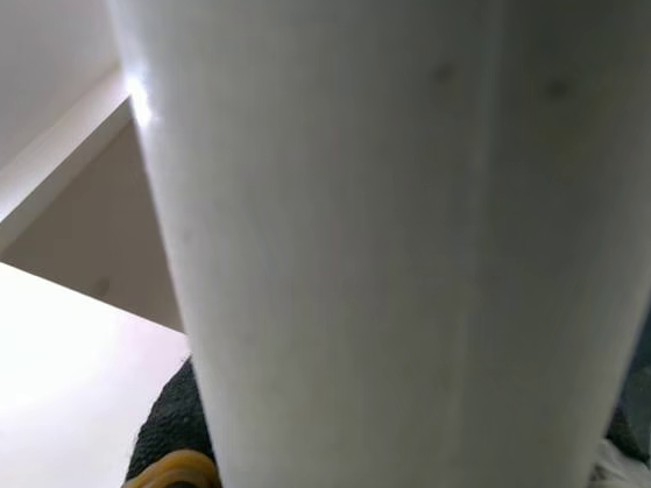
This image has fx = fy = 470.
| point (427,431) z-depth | 5 centimetres |
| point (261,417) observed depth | 6 centimetres |
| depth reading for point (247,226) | 5 centimetres |
